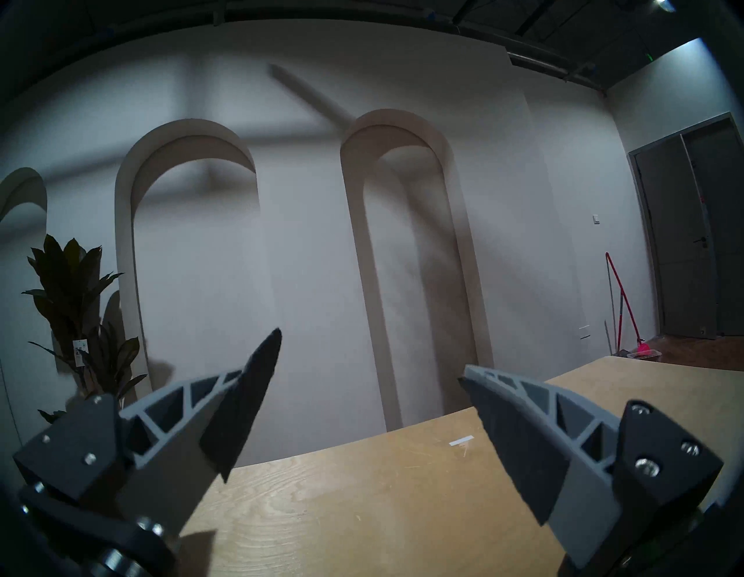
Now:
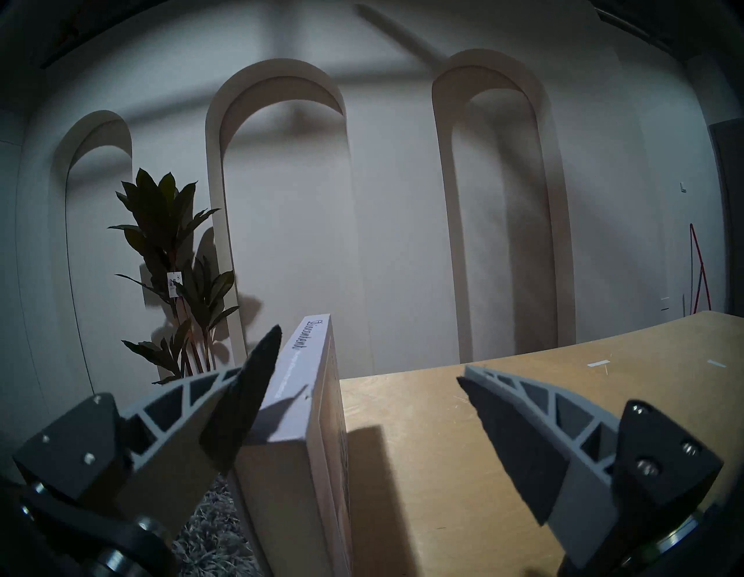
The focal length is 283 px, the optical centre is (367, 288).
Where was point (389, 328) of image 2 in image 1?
[308, 387]
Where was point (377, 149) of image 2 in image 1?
[288, 209]
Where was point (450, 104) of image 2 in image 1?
[361, 163]
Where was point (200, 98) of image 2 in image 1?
[112, 158]
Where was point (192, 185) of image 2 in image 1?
[97, 250]
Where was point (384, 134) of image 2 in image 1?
[294, 193]
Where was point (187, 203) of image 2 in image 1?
[92, 268]
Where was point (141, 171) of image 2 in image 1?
[48, 237]
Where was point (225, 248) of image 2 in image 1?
[132, 313]
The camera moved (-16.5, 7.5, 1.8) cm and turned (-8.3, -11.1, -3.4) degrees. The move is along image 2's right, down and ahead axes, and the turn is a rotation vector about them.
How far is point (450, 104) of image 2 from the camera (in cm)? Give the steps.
In image 1: (361, 163)
Lens distortion: too large to triangulate
Depth ≈ 169.6 cm
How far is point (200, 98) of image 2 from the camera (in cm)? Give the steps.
In image 1: (112, 158)
Lens distortion: too large to triangulate
Depth ≈ 141.8 cm
